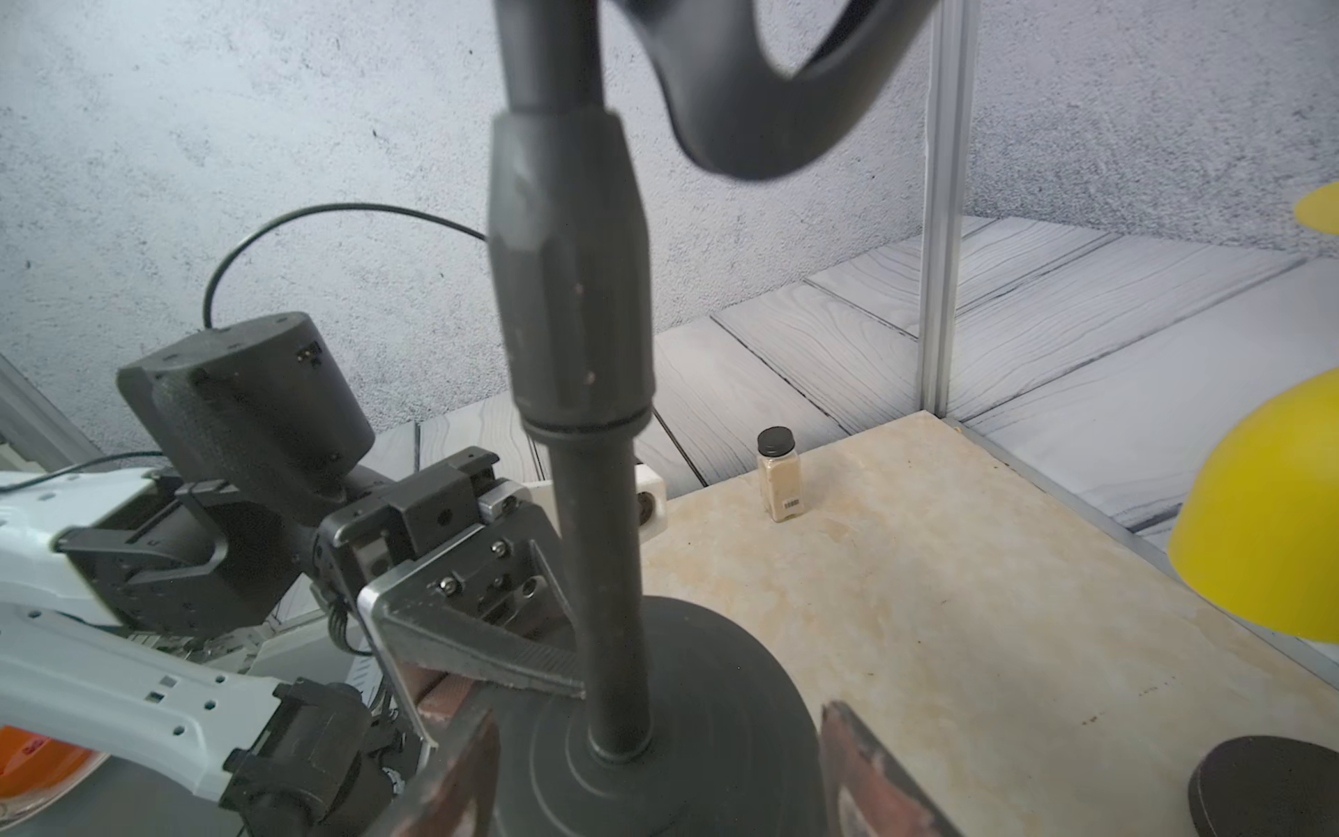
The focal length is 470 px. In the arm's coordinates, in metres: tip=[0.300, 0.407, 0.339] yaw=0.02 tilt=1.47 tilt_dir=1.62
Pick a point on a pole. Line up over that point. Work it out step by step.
Pole: pixel (601, 542)
Where the gripper would land: (699, 808)
Offset right in the picture ≈ -0.006 m
Offset up in the picture ≈ 0.015 m
Picture right, in the arm's axes = (cos(yaw), sin(yaw)) = (cos(0.02), sin(0.02)) = (1.000, 0.020)
Picture up, in the arm's axes = (-sin(yaw), cos(yaw)) = (-0.020, 1.000)
Move = offset right × picture right + offset up × picture up = -0.006 × (1.000, 0.020) + 0.015 × (-0.020, 1.000) = (-0.006, 0.015) m
Goal = tip + move = (0.300, 0.407) + (-0.006, 0.015) = (0.294, 0.422) m
Distance to move = √((-0.006)² + 0.015²) = 0.016 m
Lined up before the move (within 0.02 m)? 0.016 < 0.02, so yes
